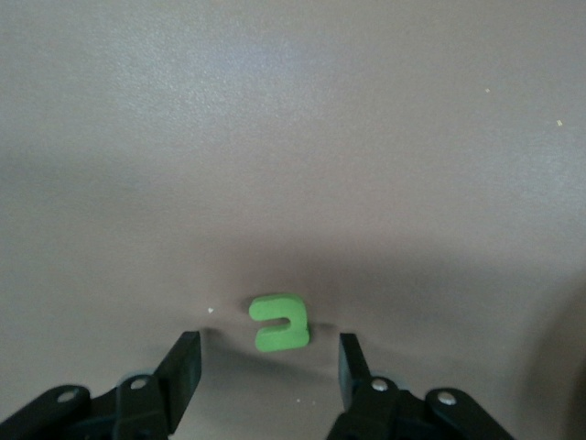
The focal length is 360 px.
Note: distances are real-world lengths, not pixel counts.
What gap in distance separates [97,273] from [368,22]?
0.528ft

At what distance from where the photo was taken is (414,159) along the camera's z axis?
0.151m

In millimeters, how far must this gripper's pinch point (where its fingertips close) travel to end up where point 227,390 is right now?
28

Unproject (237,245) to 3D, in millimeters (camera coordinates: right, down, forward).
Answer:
(-26, 10, 157)

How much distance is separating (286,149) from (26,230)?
0.403 feet

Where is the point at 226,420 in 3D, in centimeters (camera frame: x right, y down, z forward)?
(-3.2, 9.4, 16.6)

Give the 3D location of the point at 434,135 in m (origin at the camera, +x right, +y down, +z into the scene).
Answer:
(0.059, -0.037, 0.150)

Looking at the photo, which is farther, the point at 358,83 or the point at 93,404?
the point at 358,83

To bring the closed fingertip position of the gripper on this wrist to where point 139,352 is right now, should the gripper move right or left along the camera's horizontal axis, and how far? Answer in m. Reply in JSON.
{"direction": "left", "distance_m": 0.061}

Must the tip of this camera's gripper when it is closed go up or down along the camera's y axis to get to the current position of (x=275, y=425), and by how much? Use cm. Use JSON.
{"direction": "down", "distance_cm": 3.6}

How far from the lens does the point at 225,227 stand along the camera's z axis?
0.512 ft

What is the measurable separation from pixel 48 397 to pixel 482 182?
176 mm

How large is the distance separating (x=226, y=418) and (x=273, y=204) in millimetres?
103

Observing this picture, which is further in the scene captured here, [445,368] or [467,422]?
[445,368]

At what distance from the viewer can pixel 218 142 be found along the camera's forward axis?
0.152m

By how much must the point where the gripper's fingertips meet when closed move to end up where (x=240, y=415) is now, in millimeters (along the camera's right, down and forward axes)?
(-15, 32, 2)

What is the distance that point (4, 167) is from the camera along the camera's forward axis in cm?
15.6

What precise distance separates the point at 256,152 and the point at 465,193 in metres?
0.092

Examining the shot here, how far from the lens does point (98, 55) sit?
150 millimetres

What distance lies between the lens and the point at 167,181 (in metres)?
0.155

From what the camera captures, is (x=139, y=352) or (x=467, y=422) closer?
(x=467, y=422)

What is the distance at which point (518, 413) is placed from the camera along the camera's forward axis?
16.2 centimetres

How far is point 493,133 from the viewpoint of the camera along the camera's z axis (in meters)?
0.149

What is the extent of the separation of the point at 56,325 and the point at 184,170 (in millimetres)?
95

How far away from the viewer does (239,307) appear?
0.160 metres
